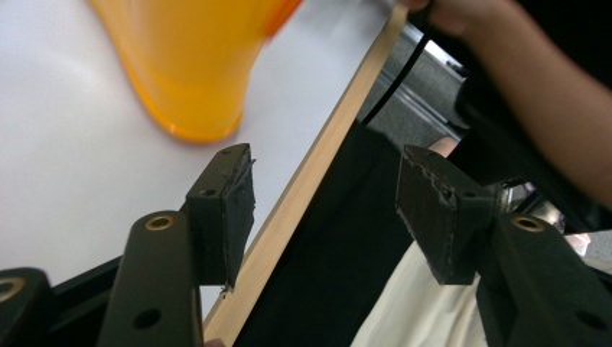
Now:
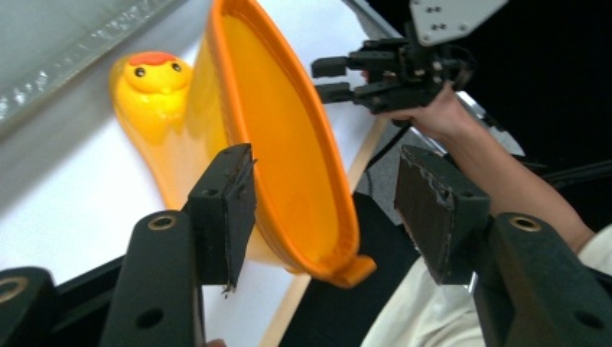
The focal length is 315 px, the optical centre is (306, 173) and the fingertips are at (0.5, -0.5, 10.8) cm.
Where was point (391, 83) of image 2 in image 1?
out of view
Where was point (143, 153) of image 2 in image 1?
[95, 4]
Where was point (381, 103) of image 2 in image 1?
out of view
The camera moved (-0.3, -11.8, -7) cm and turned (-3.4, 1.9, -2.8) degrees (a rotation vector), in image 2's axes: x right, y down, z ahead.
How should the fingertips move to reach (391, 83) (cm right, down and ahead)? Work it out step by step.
Same point in image 1: out of view, so can't triangulate
Depth by eye ≈ 32.2 cm
Right of the camera = (x - centre x) · depth / focal length = (391 - 306) · 32.2 / 315 = 8.7 cm
Down from the camera = (y - centre y) · depth / focal length = (83 - 173) · 32.2 / 315 = -9.2 cm
Offset = (right, down, depth) - fingertips = (8.7, -9.2, 32.2) - (0.5, -0.5, 10.8) = (8.2, -8.7, 21.4) cm
Between the fingers? no
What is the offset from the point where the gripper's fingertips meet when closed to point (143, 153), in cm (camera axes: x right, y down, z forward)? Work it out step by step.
Same point in image 1: (95, 4)
Lens distortion: small
Corrected for the turn = (95, 4) rotated by (3.4, -1.9, 2.8) degrees = (81, -36)
Parallax in y = -36 - 153 = -189 px
Pixels from centre = -36 - 173 = -209 px
Depth = (focal length · move down - pixels from centre · move ahead) / parallax = (315 · (-11.8) - (-209) · (-7)) / (-189) = (-3717 - 1463) / (-189) = -5180 / (-189) = 27.4 cm
Right of the camera = (x - centre x) · depth / focal length = (143 - 306) · 27.4 / 315 = -14.2 cm
Down from the camera = (y - centre y) · depth / focal length = (153 - 173) · 27.4 / 315 = -1.7 cm
Offset = (right, down, depth) - fingertips = (-14.2, -1.7, 27.4) - (0.5, -0.5, 10.8) = (-14.7, -1.2, 16.6) cm
Between the fingers? no
